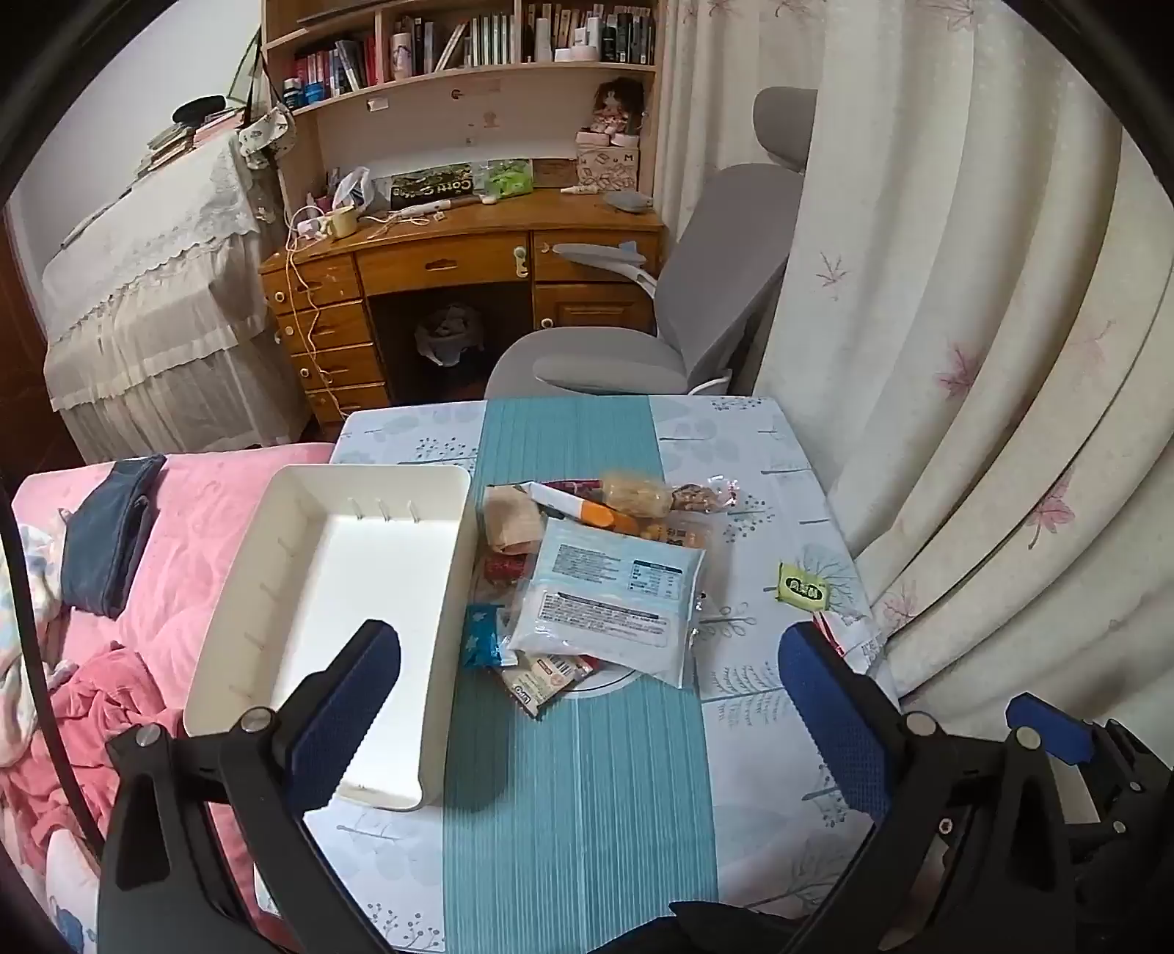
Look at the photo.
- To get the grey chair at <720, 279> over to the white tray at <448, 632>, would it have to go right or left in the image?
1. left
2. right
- 1
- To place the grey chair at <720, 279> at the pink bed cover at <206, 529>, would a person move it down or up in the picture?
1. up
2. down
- 2
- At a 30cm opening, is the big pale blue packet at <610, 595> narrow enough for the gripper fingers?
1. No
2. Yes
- 2
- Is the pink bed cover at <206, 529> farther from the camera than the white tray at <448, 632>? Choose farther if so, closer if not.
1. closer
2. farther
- 2
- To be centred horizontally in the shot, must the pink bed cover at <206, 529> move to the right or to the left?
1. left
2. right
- 2
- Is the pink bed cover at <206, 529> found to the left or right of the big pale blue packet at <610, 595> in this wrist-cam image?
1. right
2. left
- 2
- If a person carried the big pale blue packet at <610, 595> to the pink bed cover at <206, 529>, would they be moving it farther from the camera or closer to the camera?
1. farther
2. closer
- 1
